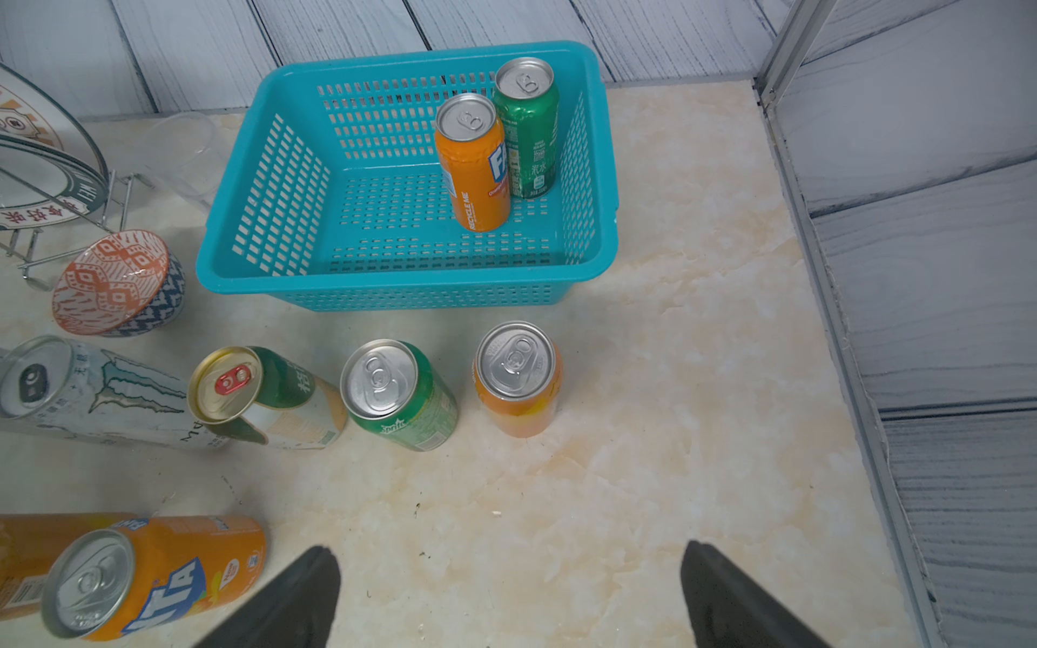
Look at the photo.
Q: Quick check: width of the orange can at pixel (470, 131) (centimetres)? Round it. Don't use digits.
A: Six centimetres
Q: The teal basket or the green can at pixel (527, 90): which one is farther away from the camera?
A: The teal basket
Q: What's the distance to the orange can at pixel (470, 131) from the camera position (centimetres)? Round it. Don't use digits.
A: Thirty-one centimetres
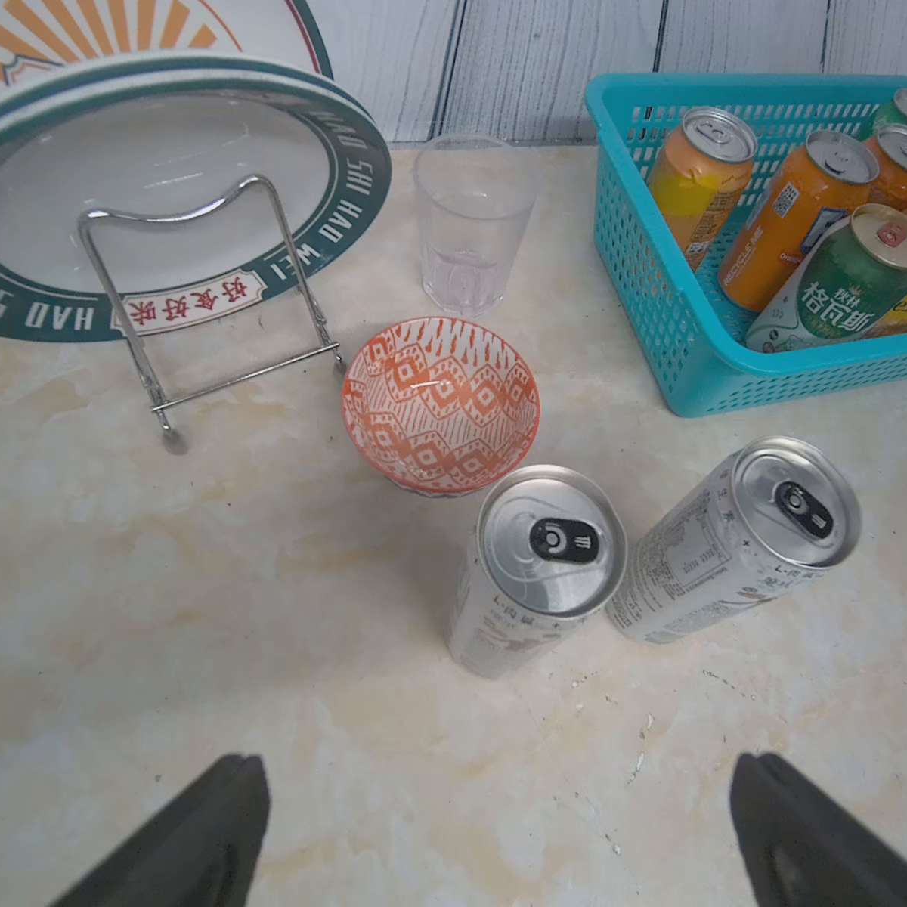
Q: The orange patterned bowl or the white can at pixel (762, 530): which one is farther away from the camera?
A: The orange patterned bowl
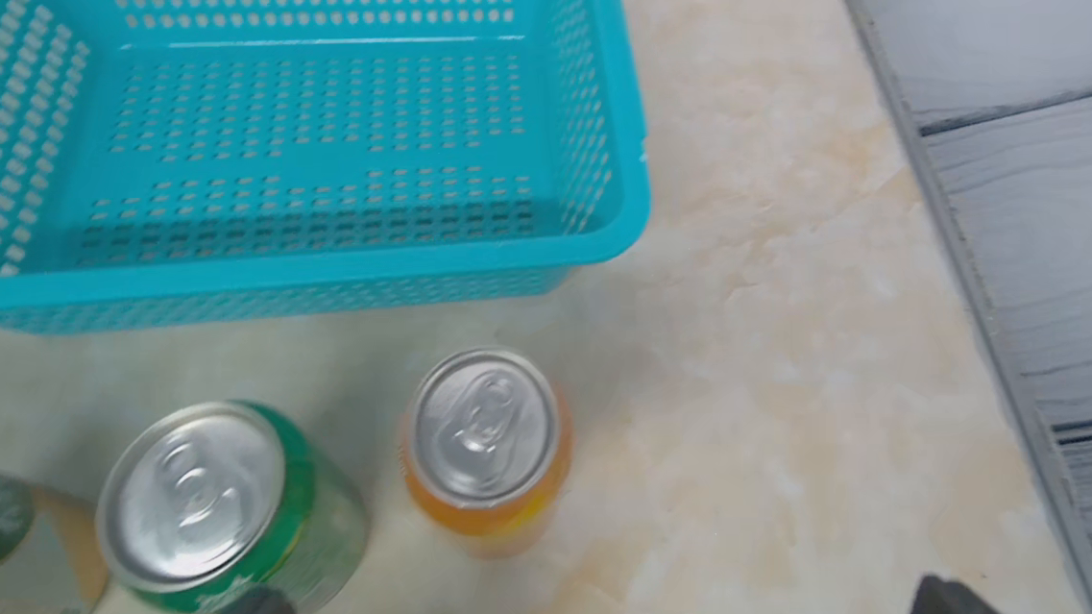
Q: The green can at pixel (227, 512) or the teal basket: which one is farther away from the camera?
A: The teal basket
